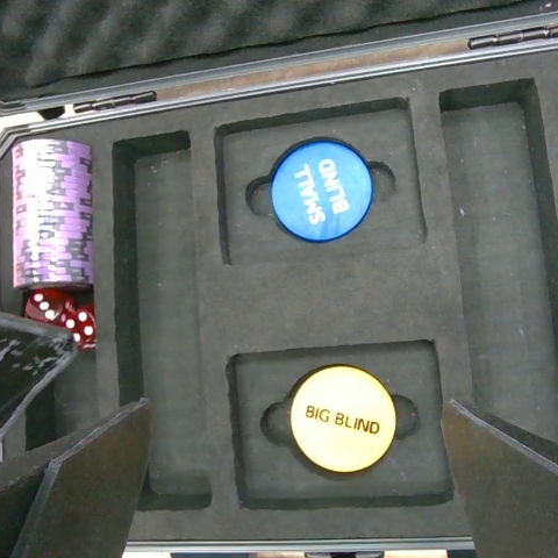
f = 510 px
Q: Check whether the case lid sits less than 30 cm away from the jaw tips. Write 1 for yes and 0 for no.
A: 1
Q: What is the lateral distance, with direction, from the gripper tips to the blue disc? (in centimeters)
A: The sideways correction needed to align the end effector with the blue disc is 1.2 cm to the right.
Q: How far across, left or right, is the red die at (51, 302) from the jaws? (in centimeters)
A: To be in line with the red die at (51, 302), the fingertips should slide 12.0 cm to the left.
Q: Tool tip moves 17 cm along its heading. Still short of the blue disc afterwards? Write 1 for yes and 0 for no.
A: 0
